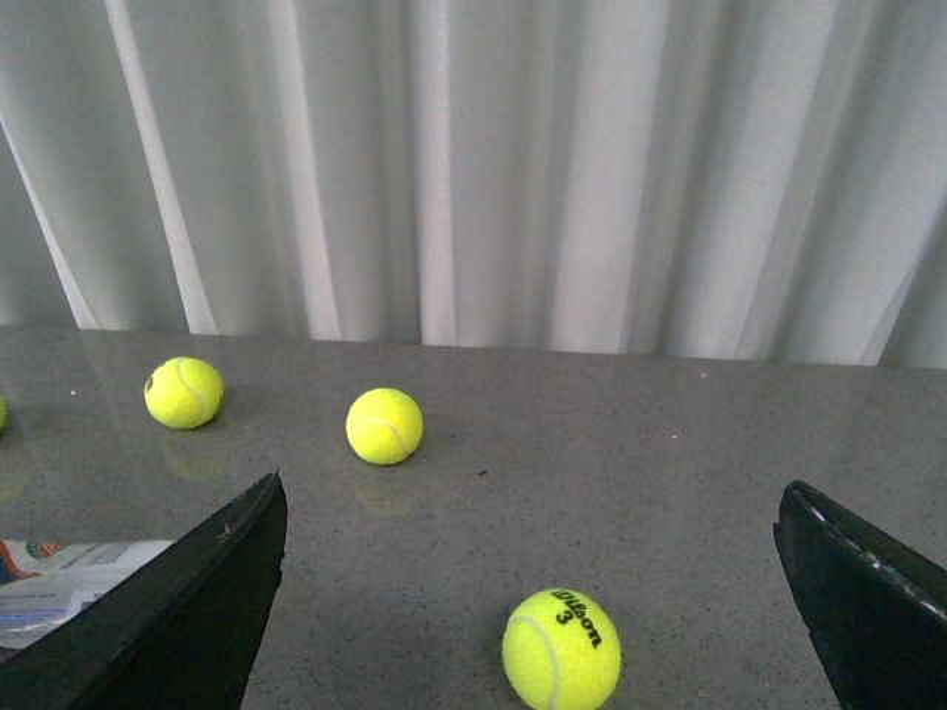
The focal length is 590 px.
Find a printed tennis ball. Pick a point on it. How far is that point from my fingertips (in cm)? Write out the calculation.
Where the fingertips would meet: pixel (520, 494), depth ≈ 10.0 cm
Printed tennis ball: pixel (560, 639), depth ≈ 30.7 cm
Ahead = object depth − fingertip depth = 30.7 − 10.0 = 20.7 cm
Right of the fingertips ≈ 3.7 cm
Down from the fingertips ≈ 12.3 cm
Straight-line distance = √(ahead² + right² + down²) = √(20.7² + 3.7² + 12.3²) = 24.4 cm
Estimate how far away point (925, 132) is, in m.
0.58
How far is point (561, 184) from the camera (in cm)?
63.5
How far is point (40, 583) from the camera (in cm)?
35.2
